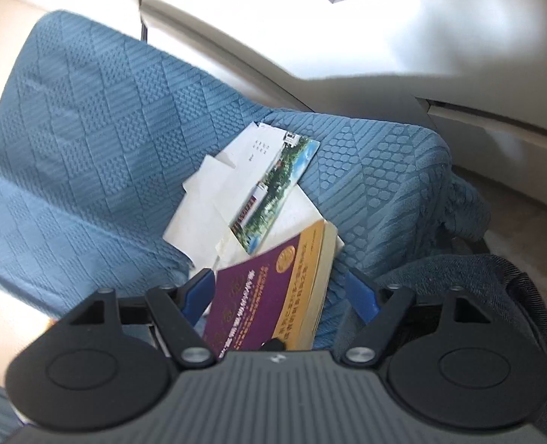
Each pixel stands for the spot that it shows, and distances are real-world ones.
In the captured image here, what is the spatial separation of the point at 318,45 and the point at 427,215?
293mm

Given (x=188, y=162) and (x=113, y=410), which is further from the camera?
(x=188, y=162)

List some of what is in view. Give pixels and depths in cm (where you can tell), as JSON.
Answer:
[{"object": "blue textured sofa cover", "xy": [85, 162], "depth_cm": 41.9}, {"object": "dark denim bag", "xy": [501, 294]}]

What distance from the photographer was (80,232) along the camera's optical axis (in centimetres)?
48.4

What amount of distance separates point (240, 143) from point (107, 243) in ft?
1.133

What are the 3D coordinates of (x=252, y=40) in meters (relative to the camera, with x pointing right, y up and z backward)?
(-0.040, 0.322, -0.425)

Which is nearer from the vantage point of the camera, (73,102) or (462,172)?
(73,102)

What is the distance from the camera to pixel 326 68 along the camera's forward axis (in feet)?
1.332

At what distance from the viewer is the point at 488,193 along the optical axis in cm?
45.5

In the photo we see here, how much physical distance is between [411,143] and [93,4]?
0.743 metres

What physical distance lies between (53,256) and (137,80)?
0.427m

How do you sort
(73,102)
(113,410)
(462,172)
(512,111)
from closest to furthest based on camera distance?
(113,410) → (512,111) → (73,102) → (462,172)

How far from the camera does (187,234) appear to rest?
524 millimetres

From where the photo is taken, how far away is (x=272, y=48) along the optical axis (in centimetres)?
42.4

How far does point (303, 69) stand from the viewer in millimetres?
456

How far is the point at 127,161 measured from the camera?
0.448 metres

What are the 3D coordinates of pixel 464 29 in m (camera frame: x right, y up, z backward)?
(0.167, 0.167, -0.158)

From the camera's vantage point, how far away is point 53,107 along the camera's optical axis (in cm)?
35.7
